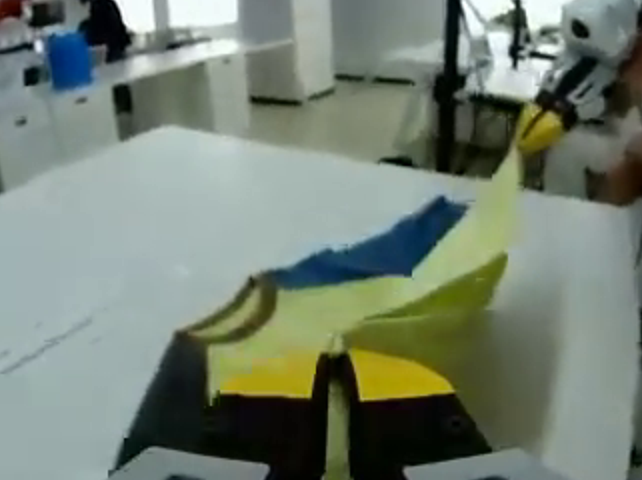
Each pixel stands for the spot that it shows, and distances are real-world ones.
**How far are pixel (423, 385) and pixel (529, 221) from each other?**
0.57 m

**How far are pixel (161, 47) and pixel (39, 29) from each other?**
1.78 m

**How far are pixel (425, 137) and pixel (357, 153) from each other?**
0.50 m

**Camera distance of pixel (225, 17)?**
4.85 m

**Is the separation between pixel (425, 137) and the camera under 1 m?**
No

**How far off is pixel (423, 385) from whoever took this picture?**
0.09 m

**closer one? pixel (529, 221) / pixel (39, 29)**
Pixel (529, 221)

